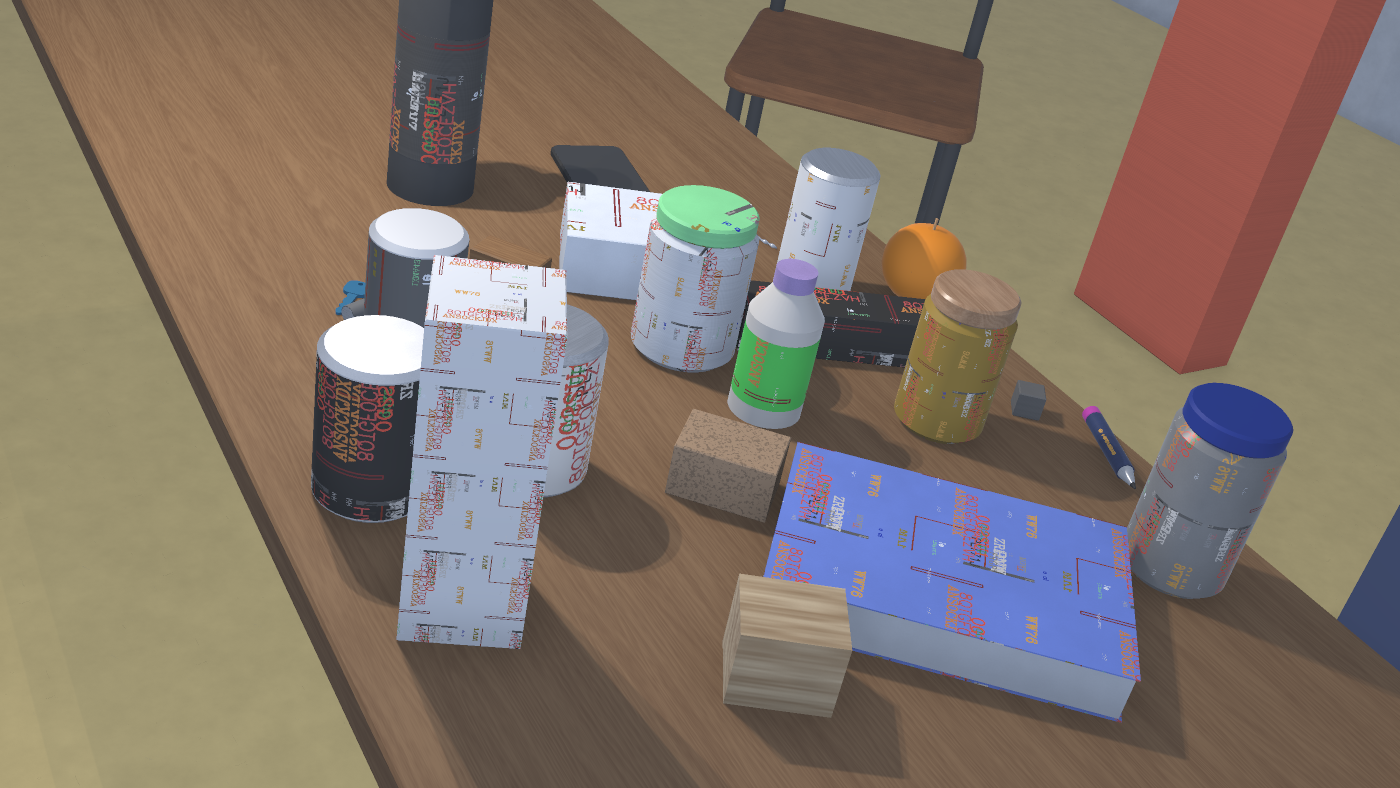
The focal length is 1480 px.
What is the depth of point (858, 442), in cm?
108.6
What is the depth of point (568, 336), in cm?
92.6
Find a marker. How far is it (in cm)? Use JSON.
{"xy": [1109, 445], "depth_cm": 112.3}
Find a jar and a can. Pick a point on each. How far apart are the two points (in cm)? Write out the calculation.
Jar: pixel (957, 356), depth ≈ 105.9 cm
Can: pixel (366, 417), depth ≈ 86.6 cm
Gap across the image ≈ 38.1 cm
Depth gap = 105.9 - 86.6 = 19.3 cm
Total distance = √(gap across the image² + depth gap²) = √(38.1² + 19.3²) = 42.7 cm
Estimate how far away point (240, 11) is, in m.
1.569
